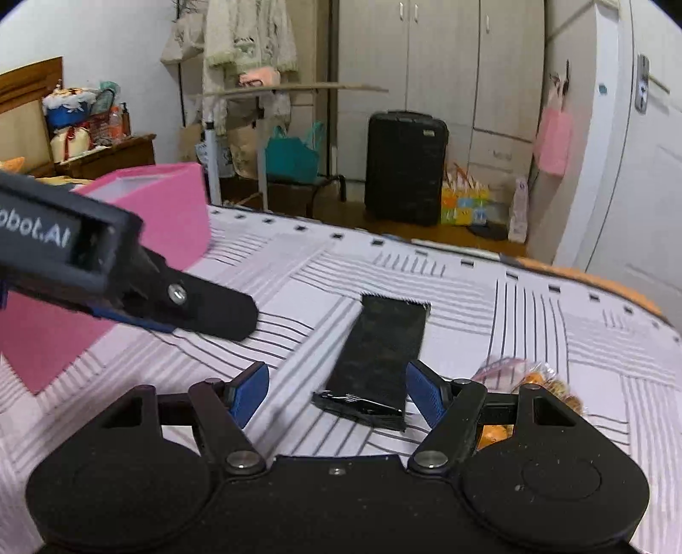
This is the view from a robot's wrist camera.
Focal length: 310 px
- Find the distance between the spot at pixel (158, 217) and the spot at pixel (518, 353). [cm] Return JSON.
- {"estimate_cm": 35.2}
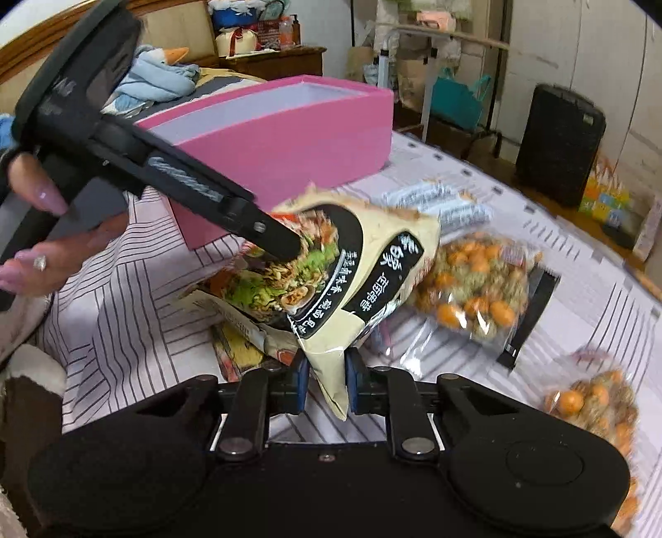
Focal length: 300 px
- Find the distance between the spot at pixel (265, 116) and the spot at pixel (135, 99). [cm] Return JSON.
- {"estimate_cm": 89.7}
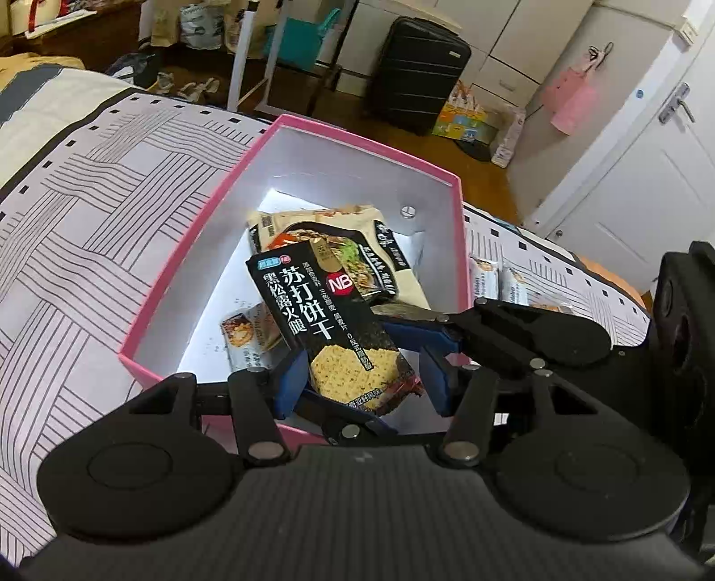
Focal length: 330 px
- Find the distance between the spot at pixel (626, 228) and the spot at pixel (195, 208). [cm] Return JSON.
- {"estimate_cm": 166.6}
